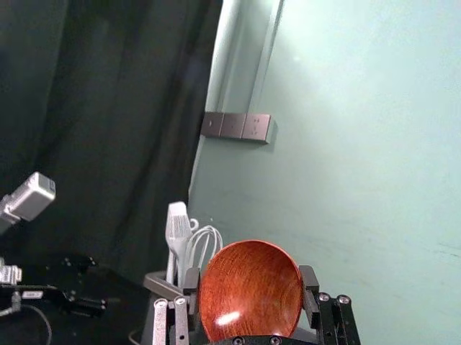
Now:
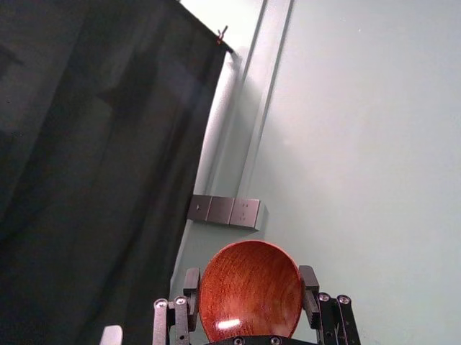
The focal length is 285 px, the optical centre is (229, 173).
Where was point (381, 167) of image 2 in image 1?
[387, 82]
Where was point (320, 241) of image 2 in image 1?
[325, 150]
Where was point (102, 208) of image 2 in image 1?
[125, 123]
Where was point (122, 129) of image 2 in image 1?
[136, 44]
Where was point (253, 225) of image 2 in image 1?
[264, 138]
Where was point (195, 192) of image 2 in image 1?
[207, 109]
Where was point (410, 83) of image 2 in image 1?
out of view
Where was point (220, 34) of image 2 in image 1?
out of view
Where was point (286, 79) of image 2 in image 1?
out of view
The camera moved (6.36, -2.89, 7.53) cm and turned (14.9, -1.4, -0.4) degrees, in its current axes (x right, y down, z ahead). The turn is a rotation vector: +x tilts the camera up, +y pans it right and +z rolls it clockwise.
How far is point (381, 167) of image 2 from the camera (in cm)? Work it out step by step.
Match in image 1: (387, 82)
Lens distortion: small
Corrected for the turn = (387, 82) rotated by (-14.9, 1.4, 0.4) degrees = (389, 159)
Shift in x = 389 − 381 = 8 px, too small to triangulate
Estimated depth ≈ 72.5 cm
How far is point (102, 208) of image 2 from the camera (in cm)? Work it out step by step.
Match in image 1: (125, 123)
Lens distortion: small
Corrected for the turn = (125, 123) rotated by (-14.9, 1.4, 0.4) degrees = (134, 197)
Shift in x = 134 − 102 = 32 px
Pixels from centre = 134 − 229 = -95 px
Depth = (focal length × move right − pixels from centre × move ahead) ÷ shift = (285 × 6.36 − (-95) × 7.53) ÷ 32 = (1812.6 − (-715.35)) ÷ 32 = 2527.95 ÷ 32 = 79.0 cm
